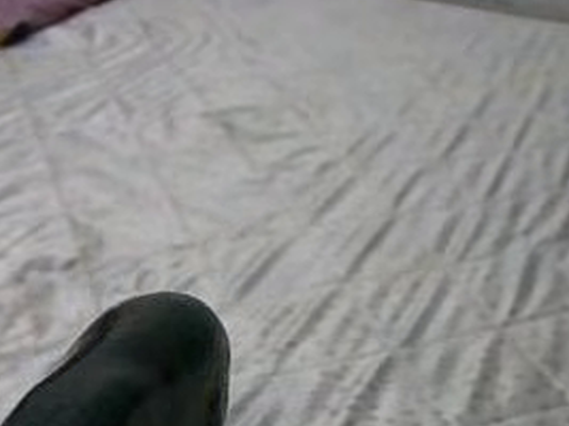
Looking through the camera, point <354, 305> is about 71.5 cm away.
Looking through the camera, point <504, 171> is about 91.8 cm away.
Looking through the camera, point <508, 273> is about 74.8 cm away.
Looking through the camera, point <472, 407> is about 60.1 cm away.
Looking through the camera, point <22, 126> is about 103.7 cm away.
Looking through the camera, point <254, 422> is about 60.0 cm away.
